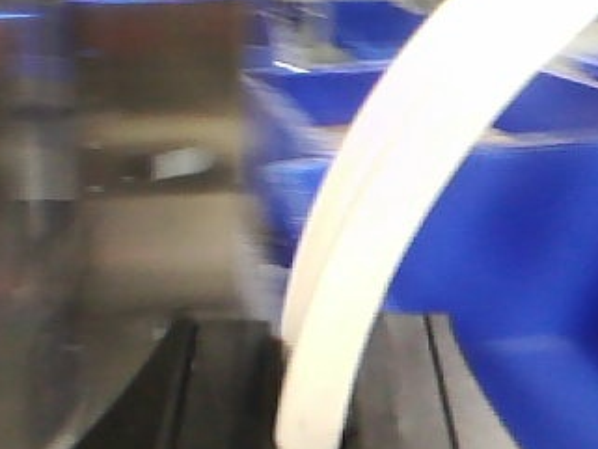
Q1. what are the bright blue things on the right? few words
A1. Open plastic bins

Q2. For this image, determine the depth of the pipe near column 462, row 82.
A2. 96 millimeters.

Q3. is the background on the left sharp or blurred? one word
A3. Blurred

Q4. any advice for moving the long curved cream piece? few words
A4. Hold it firmly, watch the long end

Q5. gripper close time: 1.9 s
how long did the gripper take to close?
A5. The gripper took 1.9 s to close.

